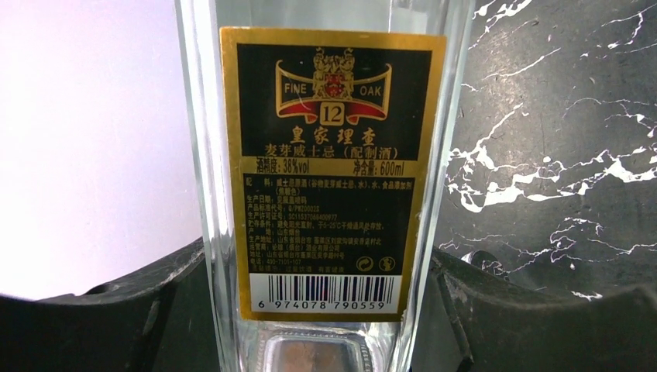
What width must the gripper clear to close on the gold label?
It measures about 1.7 in.
